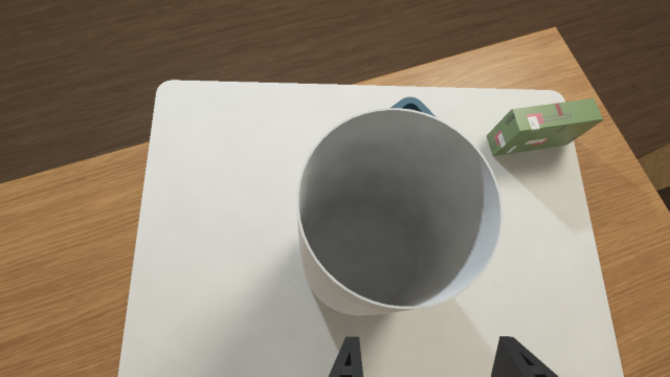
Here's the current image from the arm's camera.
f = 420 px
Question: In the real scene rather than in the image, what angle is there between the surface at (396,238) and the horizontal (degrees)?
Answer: 0

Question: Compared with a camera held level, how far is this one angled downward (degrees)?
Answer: 71

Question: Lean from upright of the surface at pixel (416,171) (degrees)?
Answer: 0

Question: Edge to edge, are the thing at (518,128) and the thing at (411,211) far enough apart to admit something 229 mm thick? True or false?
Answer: False

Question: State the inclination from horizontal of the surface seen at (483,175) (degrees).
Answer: 90

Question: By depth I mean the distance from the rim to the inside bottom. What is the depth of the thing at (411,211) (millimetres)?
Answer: 166

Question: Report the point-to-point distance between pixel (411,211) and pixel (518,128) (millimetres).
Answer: 119

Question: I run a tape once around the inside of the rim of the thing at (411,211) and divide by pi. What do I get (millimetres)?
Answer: 100

